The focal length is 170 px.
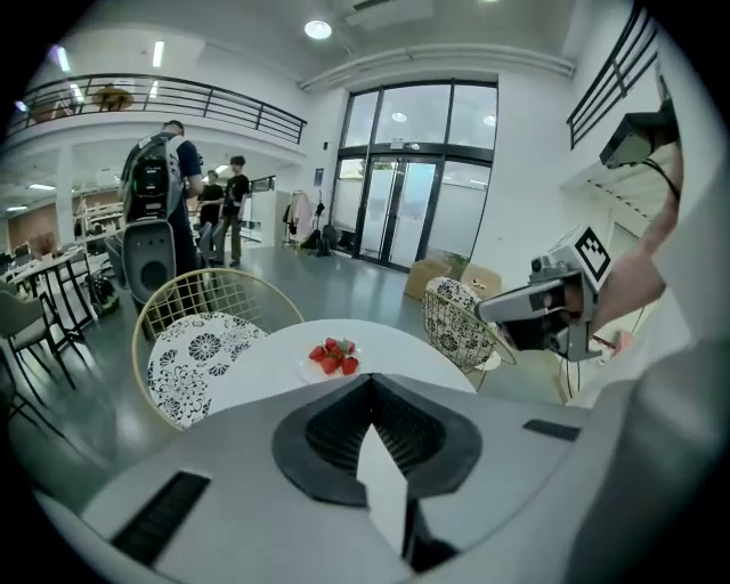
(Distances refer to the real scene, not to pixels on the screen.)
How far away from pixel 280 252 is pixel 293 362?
13.461 feet

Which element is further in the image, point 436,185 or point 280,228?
point 280,228

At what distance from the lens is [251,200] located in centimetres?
422.7

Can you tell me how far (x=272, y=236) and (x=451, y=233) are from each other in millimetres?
4334

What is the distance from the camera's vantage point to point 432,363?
14.56 inches

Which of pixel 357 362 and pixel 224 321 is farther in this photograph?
pixel 224 321

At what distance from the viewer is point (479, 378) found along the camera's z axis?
1205 mm

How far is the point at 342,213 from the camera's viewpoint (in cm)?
397.7

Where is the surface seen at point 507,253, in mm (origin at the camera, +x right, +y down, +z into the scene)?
(2283, -619, 2347)

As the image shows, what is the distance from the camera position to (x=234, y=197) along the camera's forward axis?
83.34 inches

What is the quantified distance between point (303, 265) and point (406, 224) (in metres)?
2.238

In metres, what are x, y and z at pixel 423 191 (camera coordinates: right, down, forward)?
(1.113, -1.994, 3.054)

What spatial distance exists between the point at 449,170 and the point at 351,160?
2.227 m

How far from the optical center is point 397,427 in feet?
0.271

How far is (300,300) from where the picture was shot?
2.046 metres

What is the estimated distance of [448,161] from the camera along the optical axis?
2.668m

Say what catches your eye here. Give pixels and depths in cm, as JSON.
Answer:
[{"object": "strawberries", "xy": [332, 362], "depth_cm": 30.1}]

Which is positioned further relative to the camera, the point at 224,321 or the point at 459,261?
the point at 459,261
